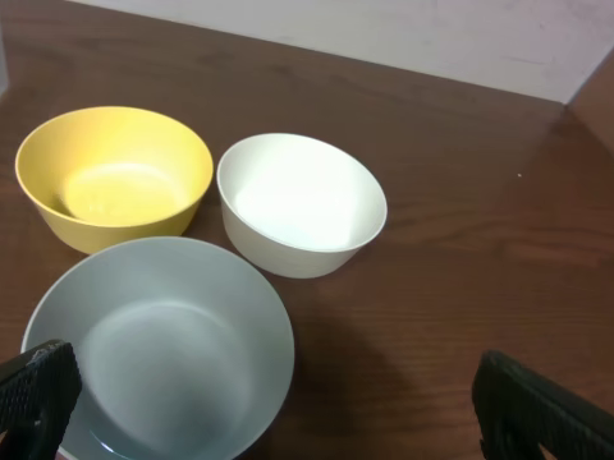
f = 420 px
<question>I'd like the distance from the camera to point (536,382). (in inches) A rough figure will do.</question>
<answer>3 in.</answer>
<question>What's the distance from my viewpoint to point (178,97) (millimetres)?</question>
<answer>408 mm.</answer>
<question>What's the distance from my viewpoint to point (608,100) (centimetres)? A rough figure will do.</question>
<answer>60 cm.</answer>
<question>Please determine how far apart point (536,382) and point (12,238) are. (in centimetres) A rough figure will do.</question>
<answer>28 cm.</answer>
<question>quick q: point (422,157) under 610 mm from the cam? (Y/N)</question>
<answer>Y.</answer>
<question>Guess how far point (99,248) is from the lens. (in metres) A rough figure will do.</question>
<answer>0.23 m.</answer>
